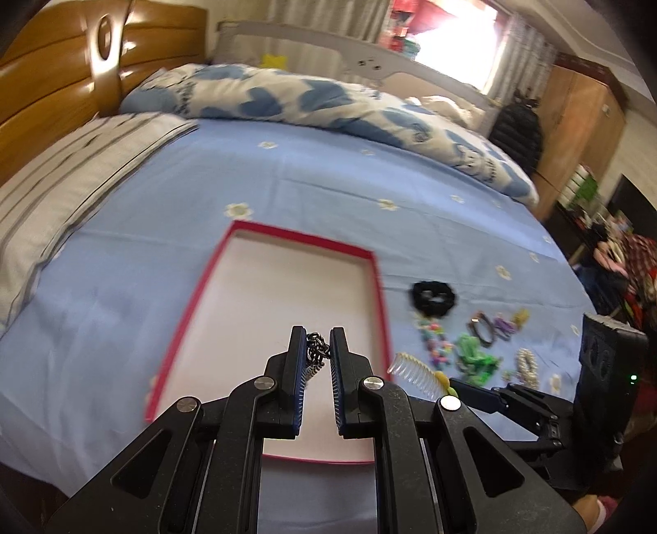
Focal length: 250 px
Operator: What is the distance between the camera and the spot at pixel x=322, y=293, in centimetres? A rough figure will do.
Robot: 33 centimetres.
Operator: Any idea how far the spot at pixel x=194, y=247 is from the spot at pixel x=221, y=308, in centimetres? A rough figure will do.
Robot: 11 centimetres.
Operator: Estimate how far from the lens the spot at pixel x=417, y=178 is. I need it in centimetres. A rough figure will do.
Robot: 71 centimetres.
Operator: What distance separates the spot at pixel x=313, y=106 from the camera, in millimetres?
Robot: 743 millimetres.
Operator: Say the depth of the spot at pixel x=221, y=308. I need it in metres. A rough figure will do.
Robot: 0.27 metres.
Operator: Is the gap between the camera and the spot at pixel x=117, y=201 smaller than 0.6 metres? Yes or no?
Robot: Yes.
